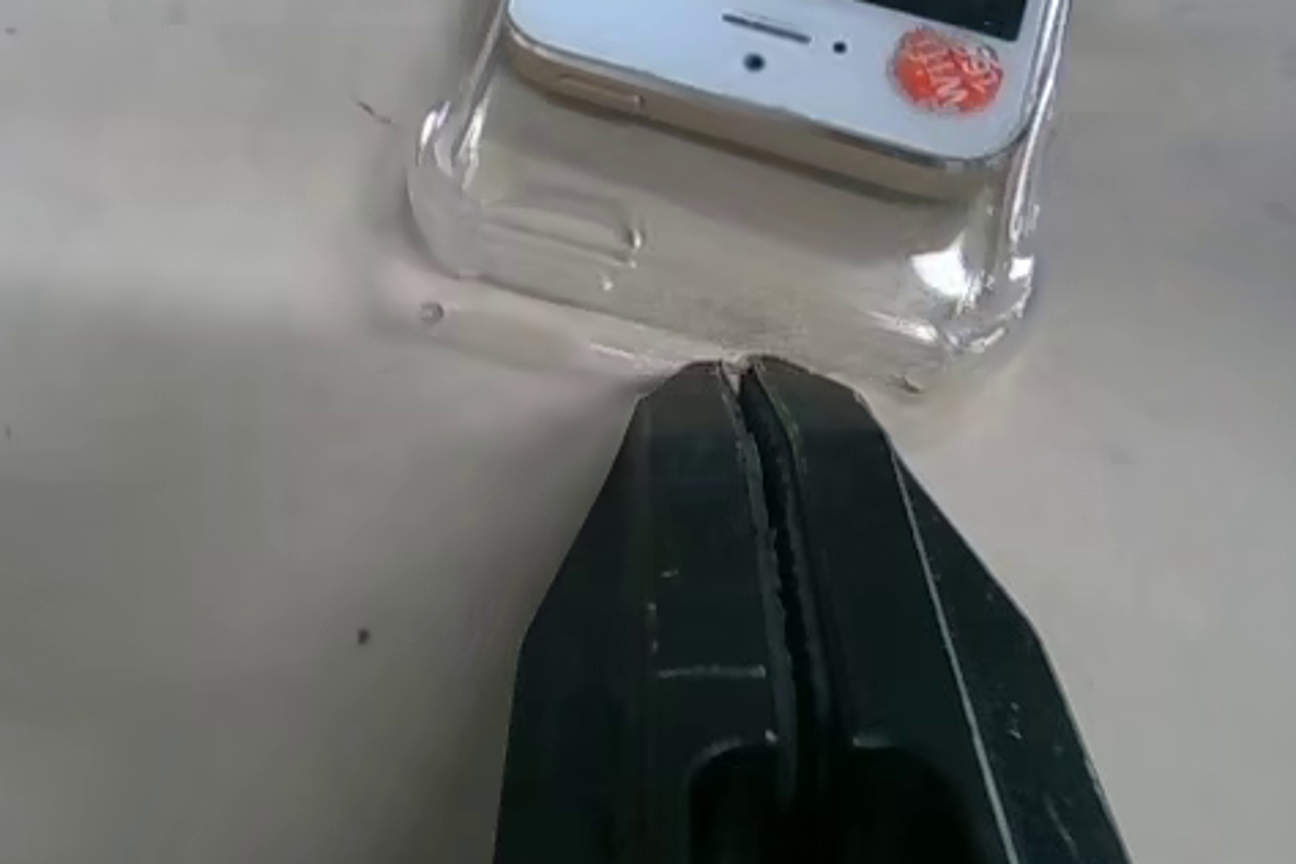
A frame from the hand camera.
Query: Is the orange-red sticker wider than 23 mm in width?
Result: No.
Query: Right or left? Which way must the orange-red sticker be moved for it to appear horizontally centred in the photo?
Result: Left.
